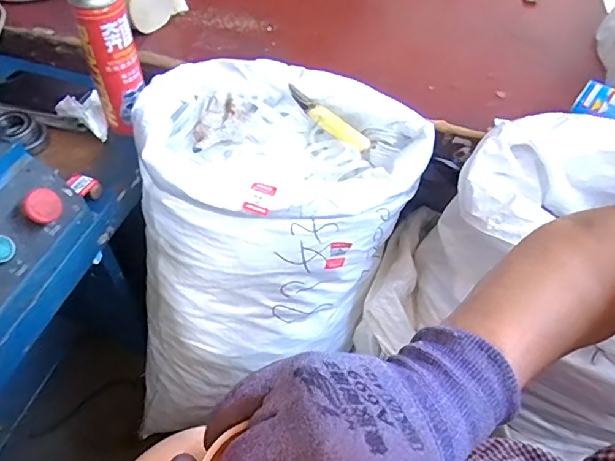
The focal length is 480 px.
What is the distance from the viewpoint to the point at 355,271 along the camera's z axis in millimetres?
659

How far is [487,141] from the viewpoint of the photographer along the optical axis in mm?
539

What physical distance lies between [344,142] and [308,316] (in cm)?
24.5

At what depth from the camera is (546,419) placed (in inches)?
25.56

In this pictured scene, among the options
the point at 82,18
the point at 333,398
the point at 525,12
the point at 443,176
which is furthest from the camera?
the point at 443,176

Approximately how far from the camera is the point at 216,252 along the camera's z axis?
22.31 inches

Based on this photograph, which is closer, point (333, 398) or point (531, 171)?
point (333, 398)

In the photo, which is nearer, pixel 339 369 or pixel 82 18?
pixel 339 369

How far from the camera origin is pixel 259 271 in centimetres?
58.7

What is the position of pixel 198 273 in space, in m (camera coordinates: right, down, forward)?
(-0.137, 0.054, 0.597)

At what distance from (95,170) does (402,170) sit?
1.308 feet

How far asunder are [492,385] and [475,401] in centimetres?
1.2

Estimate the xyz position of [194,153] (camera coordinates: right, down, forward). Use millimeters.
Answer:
(-149, -101, 623)

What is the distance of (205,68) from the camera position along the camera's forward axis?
660mm

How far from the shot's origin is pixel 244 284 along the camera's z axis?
1.964 feet

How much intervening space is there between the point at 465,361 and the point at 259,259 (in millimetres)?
360

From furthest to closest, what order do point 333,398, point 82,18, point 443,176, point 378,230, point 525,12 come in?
point 443,176
point 525,12
point 378,230
point 82,18
point 333,398

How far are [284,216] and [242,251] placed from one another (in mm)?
70

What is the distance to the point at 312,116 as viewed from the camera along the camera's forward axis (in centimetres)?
66.5

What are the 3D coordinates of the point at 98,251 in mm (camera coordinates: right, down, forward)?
(-265, 27, 596)

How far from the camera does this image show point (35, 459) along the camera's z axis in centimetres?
87.6

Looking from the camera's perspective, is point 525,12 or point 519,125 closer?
point 519,125

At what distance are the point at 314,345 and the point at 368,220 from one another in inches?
8.61
